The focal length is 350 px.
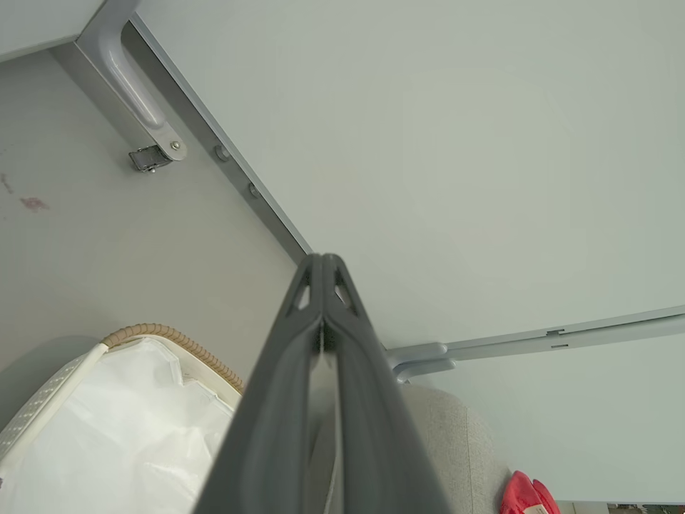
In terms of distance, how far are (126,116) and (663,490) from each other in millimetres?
1858

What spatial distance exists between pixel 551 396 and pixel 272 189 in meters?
0.89

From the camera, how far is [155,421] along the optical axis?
0.41 meters

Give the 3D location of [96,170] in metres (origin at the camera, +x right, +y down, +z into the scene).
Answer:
(-0.362, -0.128, 0.476)

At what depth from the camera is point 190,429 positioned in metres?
0.45

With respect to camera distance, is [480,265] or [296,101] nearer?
[296,101]

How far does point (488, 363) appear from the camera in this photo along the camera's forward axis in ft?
3.03

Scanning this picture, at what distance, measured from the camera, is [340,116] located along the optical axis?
22.34 inches

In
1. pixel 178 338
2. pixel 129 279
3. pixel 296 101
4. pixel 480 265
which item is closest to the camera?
pixel 178 338

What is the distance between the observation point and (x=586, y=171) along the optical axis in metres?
0.56

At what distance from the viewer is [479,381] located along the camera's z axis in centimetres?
98.3

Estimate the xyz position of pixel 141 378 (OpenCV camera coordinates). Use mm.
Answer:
(-229, 140, 381)

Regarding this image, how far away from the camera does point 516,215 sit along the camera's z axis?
63.6cm

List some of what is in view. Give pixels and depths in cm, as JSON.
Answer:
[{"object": "clothing", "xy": [525, 494], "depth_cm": 53.4}]

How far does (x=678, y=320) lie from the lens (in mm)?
726

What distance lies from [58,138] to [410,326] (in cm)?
79.5

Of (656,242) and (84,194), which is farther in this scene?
(656,242)

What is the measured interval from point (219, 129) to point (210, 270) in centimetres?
26.1
